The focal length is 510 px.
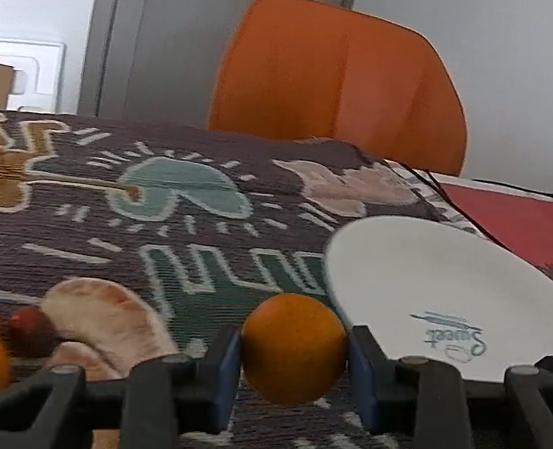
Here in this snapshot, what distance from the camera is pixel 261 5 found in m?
0.740

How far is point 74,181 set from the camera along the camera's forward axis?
1.207 feet

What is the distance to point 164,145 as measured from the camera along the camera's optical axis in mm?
480

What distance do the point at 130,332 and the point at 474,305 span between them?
0.818 ft

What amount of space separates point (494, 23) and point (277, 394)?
1.230 metres

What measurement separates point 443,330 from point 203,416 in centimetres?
26.1

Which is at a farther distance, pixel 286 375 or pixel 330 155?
pixel 330 155

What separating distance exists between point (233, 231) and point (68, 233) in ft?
0.401

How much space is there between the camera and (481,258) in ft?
1.239

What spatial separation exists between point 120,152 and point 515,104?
949 millimetres

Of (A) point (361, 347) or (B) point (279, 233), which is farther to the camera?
(B) point (279, 233)

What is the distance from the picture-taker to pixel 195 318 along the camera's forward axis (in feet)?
0.920

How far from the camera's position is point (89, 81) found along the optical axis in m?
1.576

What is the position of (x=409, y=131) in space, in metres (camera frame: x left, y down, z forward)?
(-0.237, -0.165, 0.871)

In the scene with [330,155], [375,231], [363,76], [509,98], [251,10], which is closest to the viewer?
[375,231]

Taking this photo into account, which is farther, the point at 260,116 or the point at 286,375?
the point at 260,116

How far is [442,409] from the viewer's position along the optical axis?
0.081 meters

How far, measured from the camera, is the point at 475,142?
1176mm

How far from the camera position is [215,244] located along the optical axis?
35.4 centimetres

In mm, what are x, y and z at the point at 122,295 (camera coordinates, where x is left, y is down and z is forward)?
(81, 37, 256)

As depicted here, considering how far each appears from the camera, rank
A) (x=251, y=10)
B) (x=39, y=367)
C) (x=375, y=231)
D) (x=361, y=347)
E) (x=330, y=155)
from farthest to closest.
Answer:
(x=251, y=10)
(x=330, y=155)
(x=375, y=231)
(x=39, y=367)
(x=361, y=347)

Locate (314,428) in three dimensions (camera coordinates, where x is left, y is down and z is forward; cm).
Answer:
(-1.8, 9.9, 23.1)

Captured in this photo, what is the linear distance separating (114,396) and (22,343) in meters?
0.150
